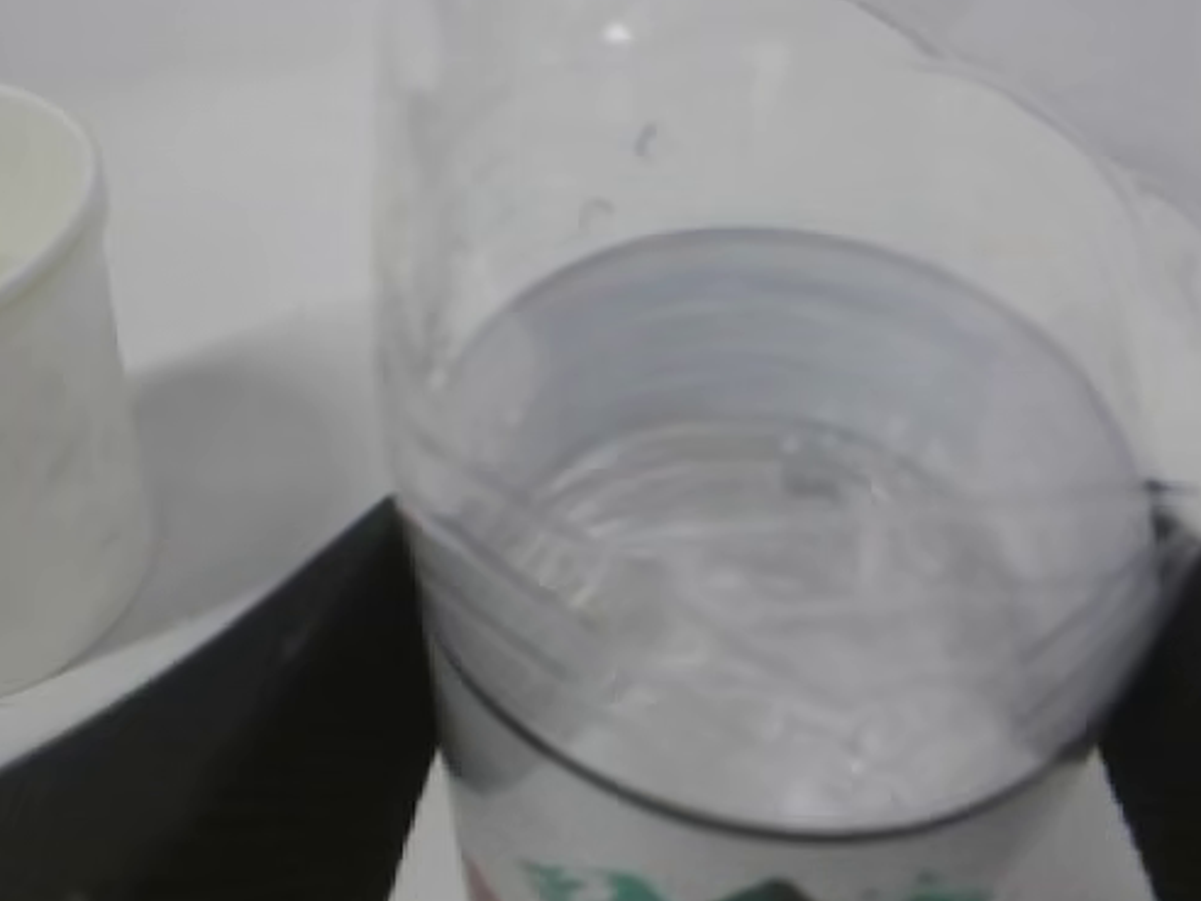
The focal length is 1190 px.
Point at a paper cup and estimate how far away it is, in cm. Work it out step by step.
Pixel: (72, 523)
Edge pixels: (72, 120), (72, 660)
Size in pixels = 660 − 120 = 540 px
Actual size ≈ 9.9 cm
Distance = focal length × actual size ÷ size in pixels = 1190 × 9.9 ÷ 540 = 21.8 cm
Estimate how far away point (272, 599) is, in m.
0.095
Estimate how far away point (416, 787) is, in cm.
11.0
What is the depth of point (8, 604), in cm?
20.0
